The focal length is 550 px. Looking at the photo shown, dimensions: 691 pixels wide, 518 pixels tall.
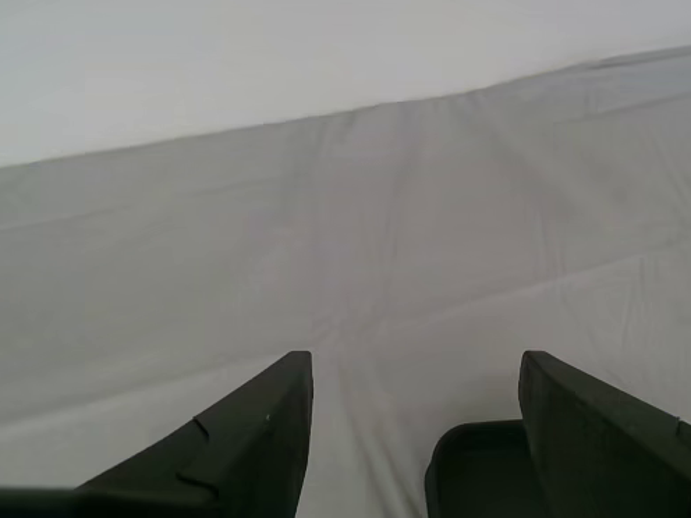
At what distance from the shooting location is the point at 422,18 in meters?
0.46

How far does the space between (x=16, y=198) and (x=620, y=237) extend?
1.648 ft

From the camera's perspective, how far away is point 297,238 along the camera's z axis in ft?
1.47

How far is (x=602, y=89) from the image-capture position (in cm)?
54.4

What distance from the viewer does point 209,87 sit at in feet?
1.50

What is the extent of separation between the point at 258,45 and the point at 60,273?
0.23 metres

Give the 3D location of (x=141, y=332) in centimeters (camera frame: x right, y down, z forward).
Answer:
(-14.9, 5.4, 40.2)

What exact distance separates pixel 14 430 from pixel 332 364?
216 mm

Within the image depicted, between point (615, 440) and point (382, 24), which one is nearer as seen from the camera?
point (615, 440)

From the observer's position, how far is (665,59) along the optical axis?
57.1 cm

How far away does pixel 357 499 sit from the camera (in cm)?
35.2

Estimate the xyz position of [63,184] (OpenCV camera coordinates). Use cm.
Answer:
(-23.4, -6.1, 46.4)

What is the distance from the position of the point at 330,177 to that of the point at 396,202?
0.201 feet

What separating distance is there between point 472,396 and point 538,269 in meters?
0.12

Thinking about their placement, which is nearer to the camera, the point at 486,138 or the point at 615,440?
the point at 615,440

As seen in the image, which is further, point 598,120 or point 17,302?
point 598,120

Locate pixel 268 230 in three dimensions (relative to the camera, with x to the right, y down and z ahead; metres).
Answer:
(-0.062, -0.023, 0.451)

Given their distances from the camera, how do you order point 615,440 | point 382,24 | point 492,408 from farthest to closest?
point 382,24, point 492,408, point 615,440

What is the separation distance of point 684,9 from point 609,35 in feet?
0.26

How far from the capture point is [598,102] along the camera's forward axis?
1.756 ft

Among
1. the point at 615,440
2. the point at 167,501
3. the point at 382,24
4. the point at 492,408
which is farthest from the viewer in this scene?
the point at 382,24

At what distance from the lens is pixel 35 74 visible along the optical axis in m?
0.41

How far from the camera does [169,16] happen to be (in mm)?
395
